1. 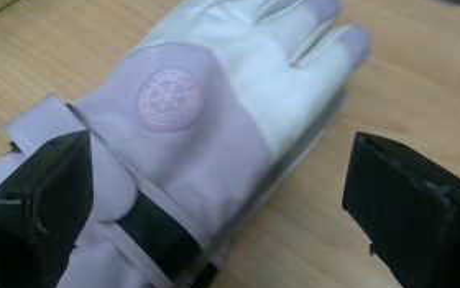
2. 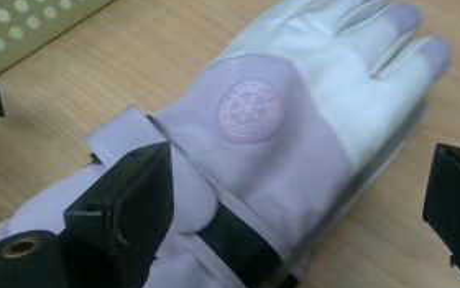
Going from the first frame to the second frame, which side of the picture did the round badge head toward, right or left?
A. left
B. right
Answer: B.
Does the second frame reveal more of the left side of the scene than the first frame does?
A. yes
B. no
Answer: A.
